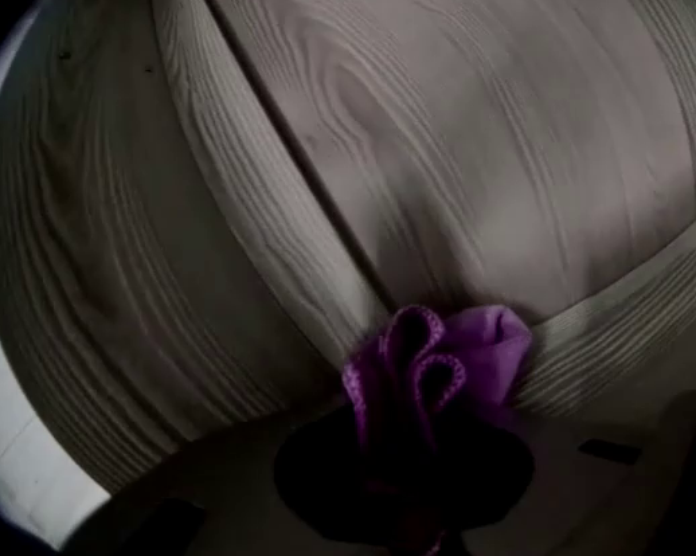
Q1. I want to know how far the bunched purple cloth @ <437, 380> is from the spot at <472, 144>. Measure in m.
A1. About 0.112 meters, straight-line.

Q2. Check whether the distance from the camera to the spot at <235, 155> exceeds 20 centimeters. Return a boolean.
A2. False

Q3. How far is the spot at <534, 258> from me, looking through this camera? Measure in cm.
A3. Roughly 7.4 centimeters from the viewpoint.

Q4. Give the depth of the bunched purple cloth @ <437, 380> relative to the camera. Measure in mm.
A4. It's roughly 86 millimeters from the lens.

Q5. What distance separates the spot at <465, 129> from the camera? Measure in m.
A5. Its depth is about 0.067 meters.

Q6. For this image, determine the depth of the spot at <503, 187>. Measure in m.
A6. About 0.071 meters from the camera.

